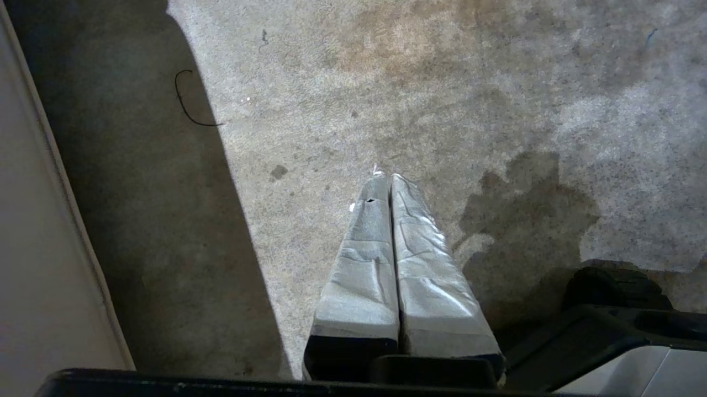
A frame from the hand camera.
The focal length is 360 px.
(1) Quick one: depth of the pale wall panel at (x=33, y=220)? Tell me briefly.
Solution: Roughly 340 millimeters.
(2) Distance of the spot at pixel (x=168, y=248) from the lens? Tell me briefly.
Solution: About 548 millimeters from the camera.
(3) Could you estimate how far the spot at pixel (x=523, y=70) is from the camera? Tell me briefly.
Solution: Estimated at 491 millimeters.
(4) Depth reading at the spot at pixel (x=34, y=237)? Answer in a sentence.
Solution: That's 337 millimeters.
(5) Where along the depth axis is the spot at pixel (x=111, y=181), counting from the camera? Tell me briefly.
Solution: Somewhere near 536 millimeters.
